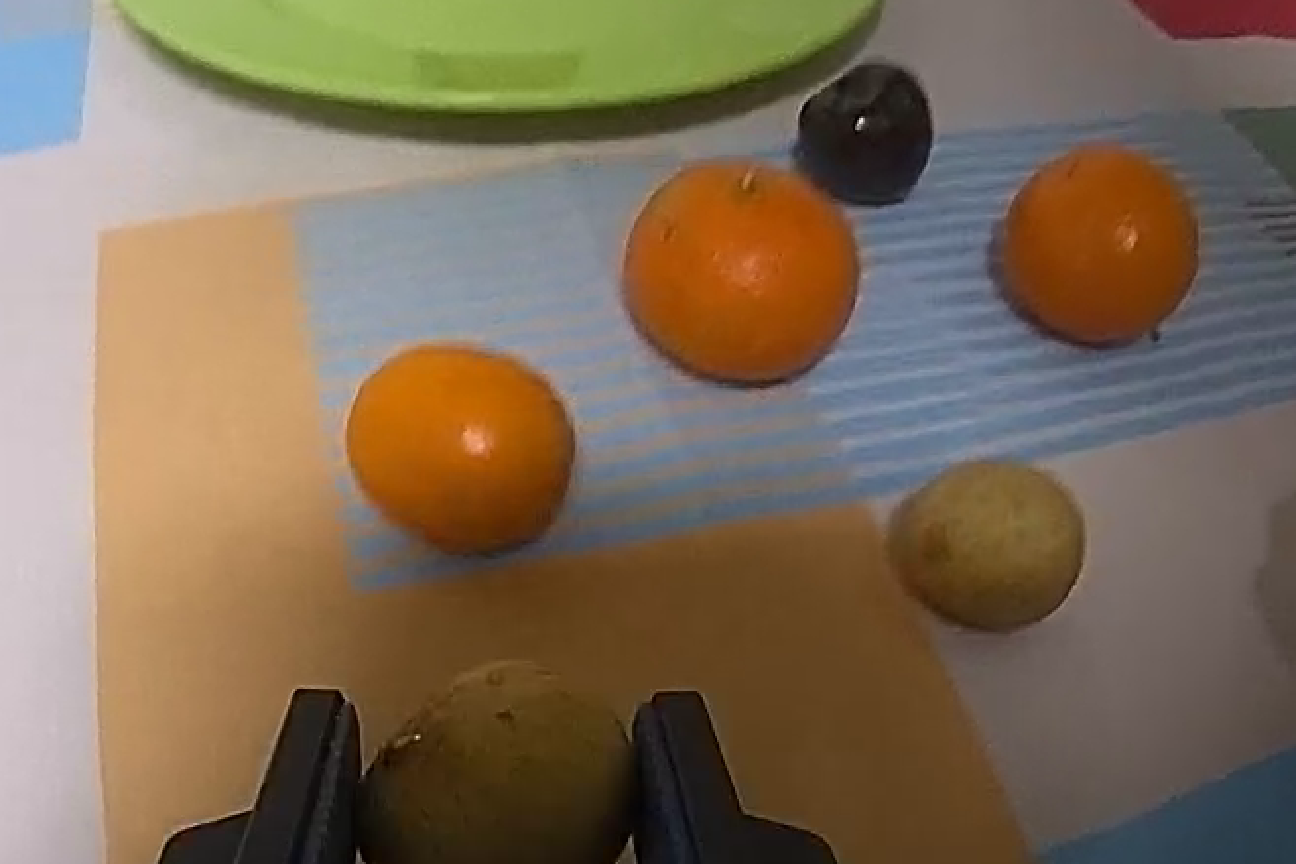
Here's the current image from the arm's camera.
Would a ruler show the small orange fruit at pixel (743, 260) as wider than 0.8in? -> Yes.
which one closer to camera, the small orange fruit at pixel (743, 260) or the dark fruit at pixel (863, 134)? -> small orange fruit
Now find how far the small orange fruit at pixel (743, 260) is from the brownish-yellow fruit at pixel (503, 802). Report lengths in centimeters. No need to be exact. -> 12
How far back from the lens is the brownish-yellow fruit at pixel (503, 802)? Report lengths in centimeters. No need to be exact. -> 11
